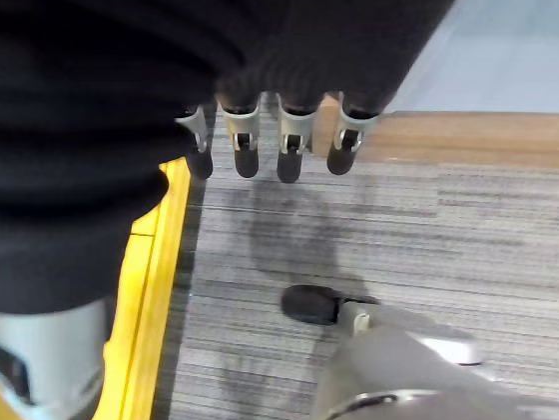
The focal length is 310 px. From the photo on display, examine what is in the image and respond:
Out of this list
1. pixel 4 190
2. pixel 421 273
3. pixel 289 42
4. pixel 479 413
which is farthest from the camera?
pixel 421 273

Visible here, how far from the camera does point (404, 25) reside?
0.070m

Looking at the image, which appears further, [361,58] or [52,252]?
[361,58]

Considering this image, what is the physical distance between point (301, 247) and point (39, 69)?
1.897 ft

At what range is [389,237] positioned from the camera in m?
0.597

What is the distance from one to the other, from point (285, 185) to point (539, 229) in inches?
17.39

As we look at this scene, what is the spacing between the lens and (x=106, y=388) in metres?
0.389

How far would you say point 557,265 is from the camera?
1.855ft

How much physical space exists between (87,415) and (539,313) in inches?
27.09

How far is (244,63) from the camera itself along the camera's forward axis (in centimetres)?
7.3

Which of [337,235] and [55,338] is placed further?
[337,235]

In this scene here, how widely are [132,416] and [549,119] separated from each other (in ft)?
2.281

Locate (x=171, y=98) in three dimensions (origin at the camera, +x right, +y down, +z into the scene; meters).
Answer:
(-0.021, -0.021, 0.060)

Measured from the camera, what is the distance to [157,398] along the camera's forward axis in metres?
0.587

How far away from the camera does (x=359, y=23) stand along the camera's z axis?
69 millimetres

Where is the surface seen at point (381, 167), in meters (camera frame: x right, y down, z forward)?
(0.191, -0.080, 0.616)

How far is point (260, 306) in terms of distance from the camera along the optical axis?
1.960 ft

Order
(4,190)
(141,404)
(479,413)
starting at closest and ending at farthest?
(4,190)
(479,413)
(141,404)

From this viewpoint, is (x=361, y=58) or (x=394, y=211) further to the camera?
(x=394, y=211)

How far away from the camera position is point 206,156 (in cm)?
15.6

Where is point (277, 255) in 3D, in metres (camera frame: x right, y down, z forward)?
(-0.006, 0.088, 0.608)

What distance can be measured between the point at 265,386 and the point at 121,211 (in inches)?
24.00

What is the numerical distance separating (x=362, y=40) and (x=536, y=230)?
658 mm
